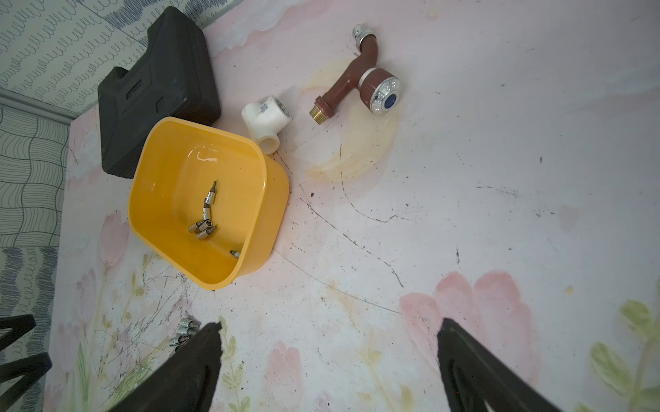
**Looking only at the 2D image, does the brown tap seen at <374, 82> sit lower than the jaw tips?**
No.

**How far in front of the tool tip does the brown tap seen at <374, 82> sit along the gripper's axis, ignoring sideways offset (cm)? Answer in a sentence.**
The axial distance from the jaws to the brown tap seen at <374, 82> is 19.5 centimetres.

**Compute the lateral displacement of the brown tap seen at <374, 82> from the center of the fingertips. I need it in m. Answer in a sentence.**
The lateral move that lines the hand up with the brown tap seen at <374, 82> is 0.046 metres right.

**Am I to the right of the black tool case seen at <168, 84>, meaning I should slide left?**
Yes

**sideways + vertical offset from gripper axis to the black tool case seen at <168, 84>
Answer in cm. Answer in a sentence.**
Aligning the claw with the black tool case seen at <168, 84> in the gripper frame takes 23.7 centimetres left and 7.9 centimetres up.

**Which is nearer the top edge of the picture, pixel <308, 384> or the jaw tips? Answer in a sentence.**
The jaw tips are nearer the top of the picture than pixel <308, 384>.

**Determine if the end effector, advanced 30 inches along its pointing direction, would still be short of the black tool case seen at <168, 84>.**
No

